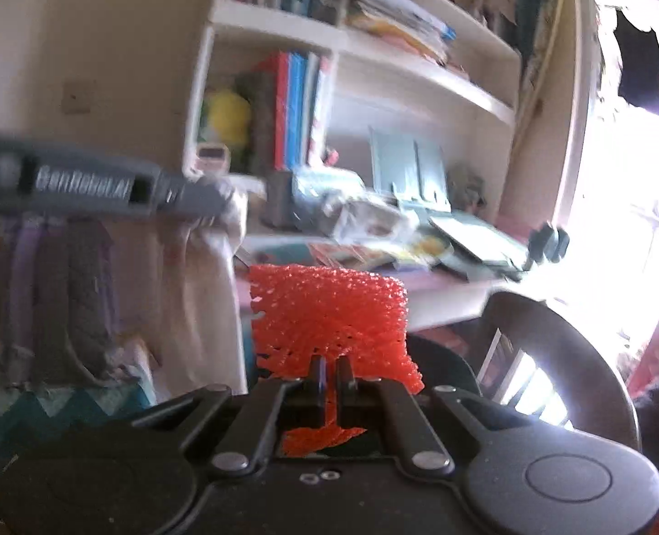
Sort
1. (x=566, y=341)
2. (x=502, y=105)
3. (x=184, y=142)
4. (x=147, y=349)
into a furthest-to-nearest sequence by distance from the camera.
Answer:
1. (x=502, y=105)
2. (x=147, y=349)
3. (x=184, y=142)
4. (x=566, y=341)

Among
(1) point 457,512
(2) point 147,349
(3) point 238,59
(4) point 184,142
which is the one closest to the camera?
(1) point 457,512

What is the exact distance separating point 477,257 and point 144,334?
874 millimetres

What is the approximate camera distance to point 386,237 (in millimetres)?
586

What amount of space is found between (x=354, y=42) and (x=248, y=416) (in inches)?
32.76

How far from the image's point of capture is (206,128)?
63.4 cm

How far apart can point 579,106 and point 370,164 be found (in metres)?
0.898

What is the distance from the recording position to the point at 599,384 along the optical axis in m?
0.258

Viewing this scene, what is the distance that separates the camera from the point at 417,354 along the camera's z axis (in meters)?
0.354

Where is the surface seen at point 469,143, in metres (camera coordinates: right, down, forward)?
(0.551, -0.497, 1.205)

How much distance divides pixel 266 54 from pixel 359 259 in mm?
598

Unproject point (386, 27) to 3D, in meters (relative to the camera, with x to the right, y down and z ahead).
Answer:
(0.132, -0.570, 0.648)

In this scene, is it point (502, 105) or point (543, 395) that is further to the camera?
point (502, 105)

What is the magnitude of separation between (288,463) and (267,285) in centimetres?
10.9

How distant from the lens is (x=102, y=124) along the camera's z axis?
2.090 ft

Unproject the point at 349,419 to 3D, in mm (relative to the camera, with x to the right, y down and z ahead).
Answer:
(6, 44, 92)

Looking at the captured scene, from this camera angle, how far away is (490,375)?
53.3cm

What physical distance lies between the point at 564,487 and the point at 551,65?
145.7 cm

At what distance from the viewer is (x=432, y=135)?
110.5cm

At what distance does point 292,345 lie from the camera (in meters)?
0.147

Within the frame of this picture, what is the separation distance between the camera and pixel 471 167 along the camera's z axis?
1215 mm

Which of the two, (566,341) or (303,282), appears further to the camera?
(566,341)

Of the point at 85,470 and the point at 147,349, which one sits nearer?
the point at 85,470
